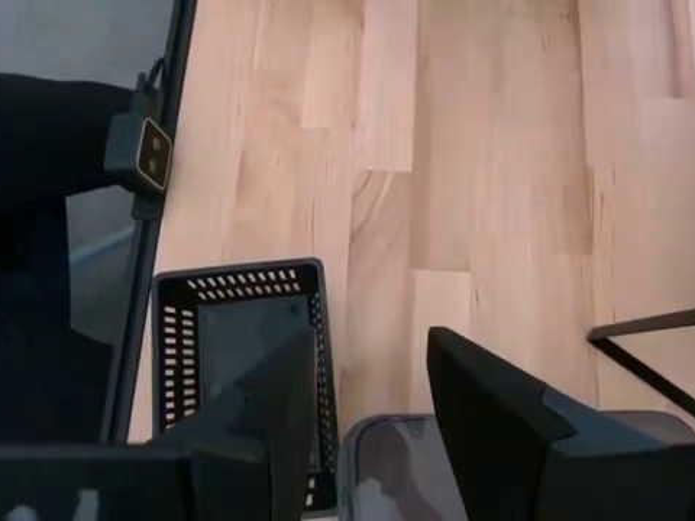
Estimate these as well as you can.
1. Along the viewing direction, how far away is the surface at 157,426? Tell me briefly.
Relative to the camera, the surface at 157,426 sits at a depth of 28.1 cm.
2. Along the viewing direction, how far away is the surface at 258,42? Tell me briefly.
Relative to the camera, the surface at 258,42 sits at a depth of 40.7 cm.
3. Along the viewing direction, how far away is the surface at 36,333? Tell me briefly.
Relative to the camera, the surface at 36,333 sits at a depth of 55.2 cm.
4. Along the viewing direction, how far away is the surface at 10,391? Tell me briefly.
Relative to the camera, the surface at 10,391 sits at a depth of 51.4 cm.
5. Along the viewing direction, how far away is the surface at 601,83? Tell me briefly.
Relative to the camera, the surface at 601,83 sits at a depth of 39.6 cm.
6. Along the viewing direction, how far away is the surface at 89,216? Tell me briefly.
Relative to the camera, the surface at 89,216 sits at a depth of 108.1 cm.
